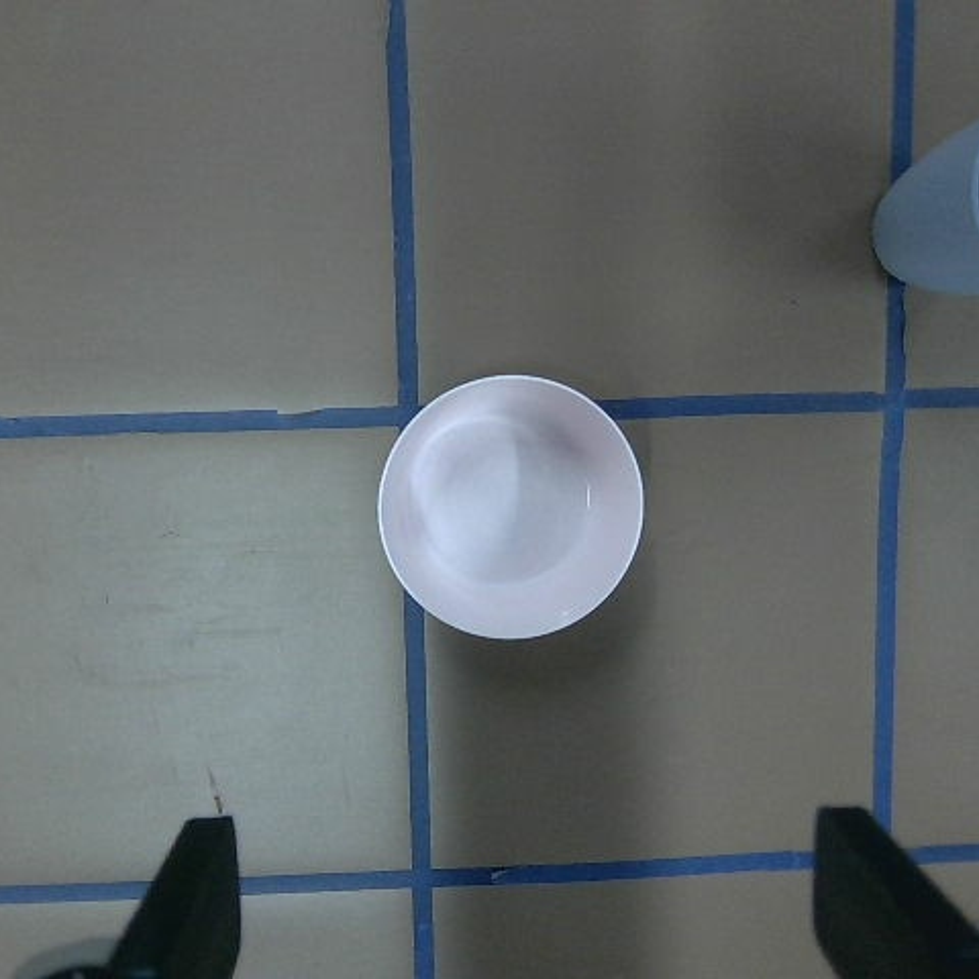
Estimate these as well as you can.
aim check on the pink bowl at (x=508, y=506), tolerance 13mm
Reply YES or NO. NO.
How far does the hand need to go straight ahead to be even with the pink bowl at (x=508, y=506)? 309mm.
